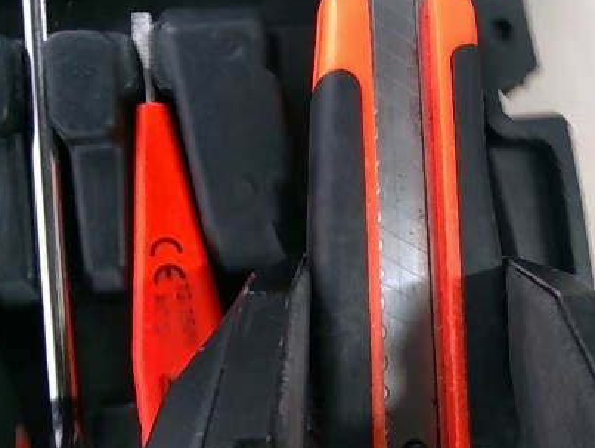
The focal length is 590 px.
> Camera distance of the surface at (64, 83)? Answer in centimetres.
It's about 11.1 centimetres away.
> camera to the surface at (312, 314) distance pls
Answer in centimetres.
About 9.7 centimetres.
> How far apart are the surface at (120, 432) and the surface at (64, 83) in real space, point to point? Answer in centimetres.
Close to 6.4 centimetres.
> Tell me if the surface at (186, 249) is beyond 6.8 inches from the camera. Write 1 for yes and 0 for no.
0
